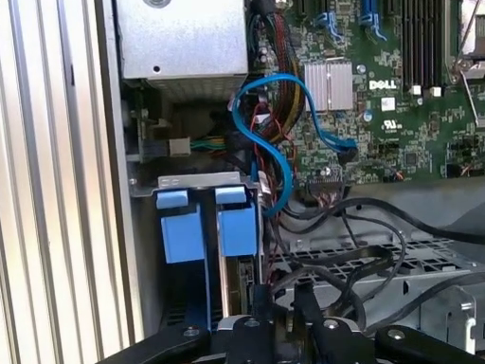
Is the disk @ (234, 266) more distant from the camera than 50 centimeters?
No.
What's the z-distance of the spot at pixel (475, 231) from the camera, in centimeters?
30.0 centimeters.
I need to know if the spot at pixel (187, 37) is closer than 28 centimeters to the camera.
Yes.
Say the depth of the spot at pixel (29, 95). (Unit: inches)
13.2 inches.
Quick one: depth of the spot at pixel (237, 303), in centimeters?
21.8 centimeters.
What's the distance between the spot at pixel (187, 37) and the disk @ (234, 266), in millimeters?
125 millimeters.
